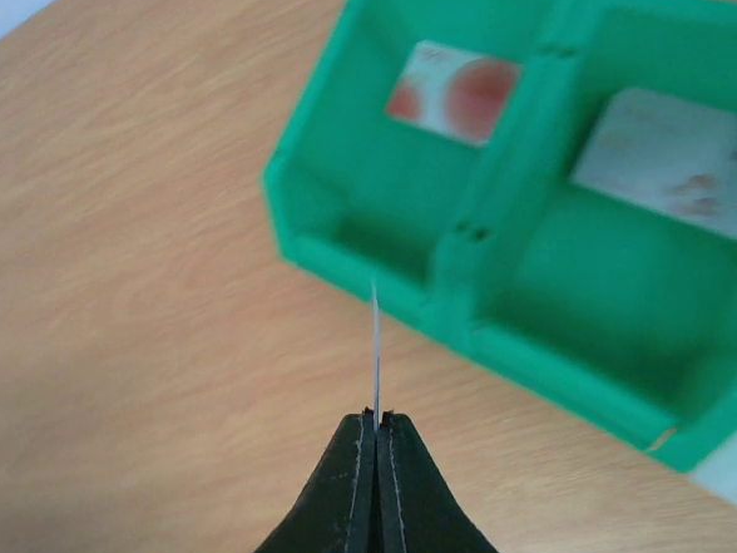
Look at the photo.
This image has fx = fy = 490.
camera range to the spot at x=95, y=38: 479 mm.
the spot at x=157, y=136 vs the spot at x=41, y=29 closest: The spot at x=157, y=136.
point-to-point distance the spot at x=449, y=112–the spot at x=618, y=421: 197 mm.
depth to the spot at x=449, y=112: 303 mm.
the spot at x=554, y=478 camera depth: 259 mm.
the spot at x=618, y=421 or the spot at x=370, y=344 nearer camera: The spot at x=618, y=421.
direct distance the spot at x=95, y=38–the spot at x=370, y=344: 422 mm.
